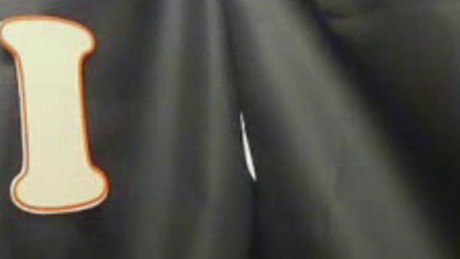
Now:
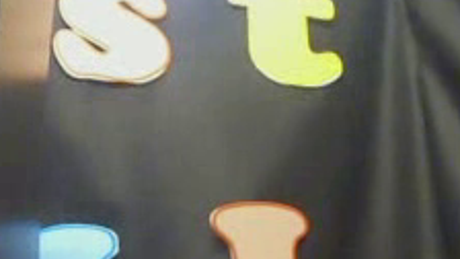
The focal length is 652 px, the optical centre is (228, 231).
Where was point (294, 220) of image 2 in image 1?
[81, 37]
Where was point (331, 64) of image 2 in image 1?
out of view
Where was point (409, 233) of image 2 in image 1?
[195, 62]
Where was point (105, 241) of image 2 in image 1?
out of view
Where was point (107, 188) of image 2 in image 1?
out of view
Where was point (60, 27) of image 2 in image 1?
out of view
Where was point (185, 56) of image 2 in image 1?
out of view
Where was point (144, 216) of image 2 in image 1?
out of view
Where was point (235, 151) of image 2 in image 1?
out of view
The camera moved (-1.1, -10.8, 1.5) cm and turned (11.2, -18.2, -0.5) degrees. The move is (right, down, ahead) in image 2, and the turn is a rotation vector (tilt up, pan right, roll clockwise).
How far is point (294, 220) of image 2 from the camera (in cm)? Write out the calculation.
Match in image 1: (81, 37)
Lens distortion: too large to triangulate
Estimated depth ≈ 90.9 cm
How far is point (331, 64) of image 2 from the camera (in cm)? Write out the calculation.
Match in image 1: out of view, so can't triangulate
Estimated depth ≈ 102.9 cm
